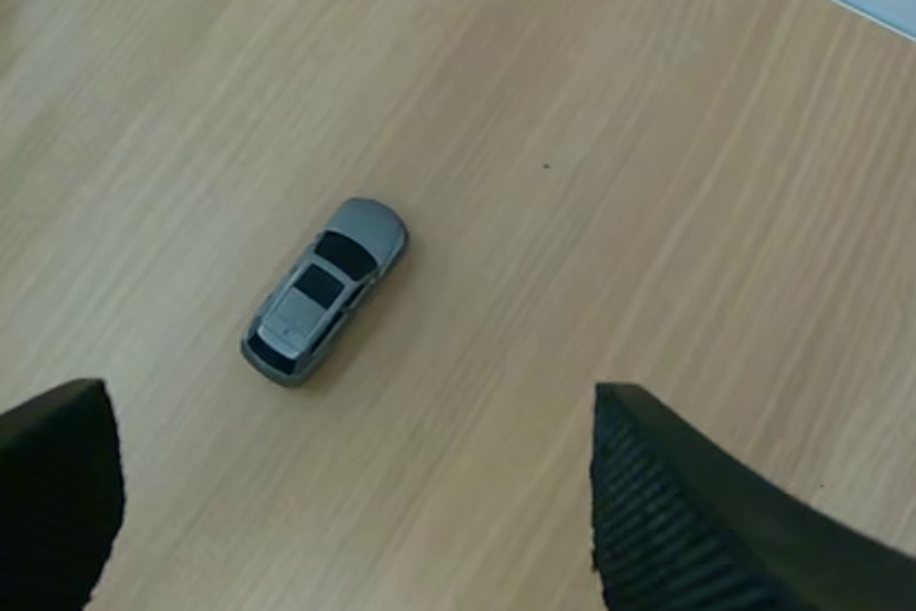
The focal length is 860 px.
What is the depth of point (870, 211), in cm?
30.6
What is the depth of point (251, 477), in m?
0.275
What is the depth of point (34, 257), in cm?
30.1
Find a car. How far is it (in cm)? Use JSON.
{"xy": [293, 335], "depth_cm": 26.9}
